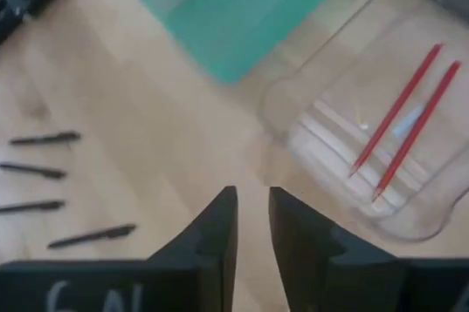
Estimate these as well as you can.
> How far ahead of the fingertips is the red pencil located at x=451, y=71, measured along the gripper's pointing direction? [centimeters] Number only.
20.8
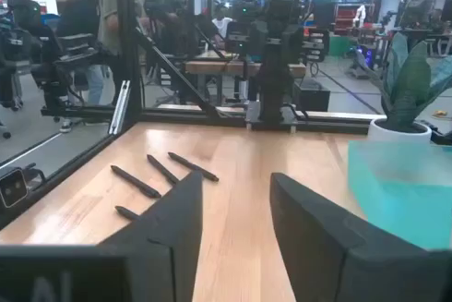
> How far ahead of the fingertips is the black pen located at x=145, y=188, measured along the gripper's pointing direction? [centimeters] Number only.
30.6
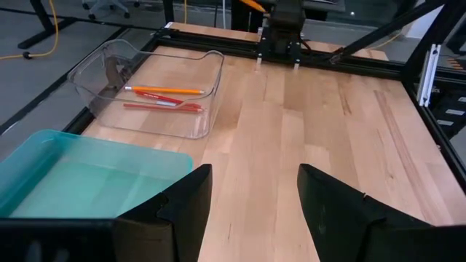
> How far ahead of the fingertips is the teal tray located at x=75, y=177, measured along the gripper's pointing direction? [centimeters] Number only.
24.0
